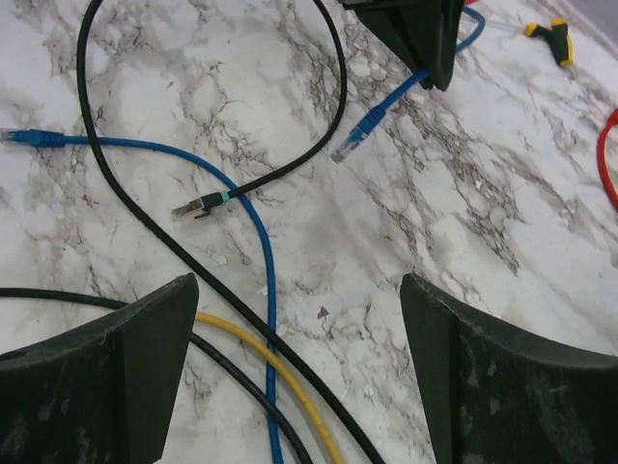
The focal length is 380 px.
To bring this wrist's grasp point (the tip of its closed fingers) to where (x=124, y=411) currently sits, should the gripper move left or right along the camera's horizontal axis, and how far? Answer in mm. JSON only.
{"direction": "left", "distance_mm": 41}

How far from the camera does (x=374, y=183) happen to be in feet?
1.11

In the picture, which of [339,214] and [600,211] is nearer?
[339,214]

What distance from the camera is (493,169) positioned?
0.36 meters

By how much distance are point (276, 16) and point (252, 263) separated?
296 millimetres

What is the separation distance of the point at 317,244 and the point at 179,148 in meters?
0.14

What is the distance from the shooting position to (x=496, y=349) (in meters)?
0.07

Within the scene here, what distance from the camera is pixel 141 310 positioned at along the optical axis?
10.5 cm

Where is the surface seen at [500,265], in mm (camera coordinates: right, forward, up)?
(160, 319, -26)

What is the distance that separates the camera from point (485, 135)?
384 millimetres

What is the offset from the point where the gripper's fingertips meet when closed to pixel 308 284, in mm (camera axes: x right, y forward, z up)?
(3, 137, -18)

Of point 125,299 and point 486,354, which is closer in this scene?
point 486,354

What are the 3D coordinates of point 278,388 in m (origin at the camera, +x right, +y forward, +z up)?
(-0.022, 0.251, -0.102)

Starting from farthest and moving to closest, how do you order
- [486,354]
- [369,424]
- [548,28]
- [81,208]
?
[548,28] → [81,208] → [369,424] → [486,354]

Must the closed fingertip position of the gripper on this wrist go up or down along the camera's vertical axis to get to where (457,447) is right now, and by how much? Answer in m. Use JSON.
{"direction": "down", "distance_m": 0.032}

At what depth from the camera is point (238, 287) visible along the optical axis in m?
0.28

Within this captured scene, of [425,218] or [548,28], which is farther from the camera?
[548,28]

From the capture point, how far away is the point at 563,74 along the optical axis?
0.45 metres

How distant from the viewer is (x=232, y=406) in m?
0.24

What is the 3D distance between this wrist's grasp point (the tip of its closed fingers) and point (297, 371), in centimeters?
12.9

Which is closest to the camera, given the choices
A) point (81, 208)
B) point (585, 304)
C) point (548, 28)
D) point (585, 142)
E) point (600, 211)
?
point (81, 208)

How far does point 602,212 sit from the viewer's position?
1.188ft

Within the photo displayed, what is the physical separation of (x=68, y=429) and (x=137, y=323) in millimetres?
31

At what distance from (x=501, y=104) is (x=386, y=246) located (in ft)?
0.76

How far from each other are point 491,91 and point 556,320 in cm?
25.5

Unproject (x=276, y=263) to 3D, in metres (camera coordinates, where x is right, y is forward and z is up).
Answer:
(-0.027, 0.290, -0.022)

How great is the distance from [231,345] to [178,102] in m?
0.23
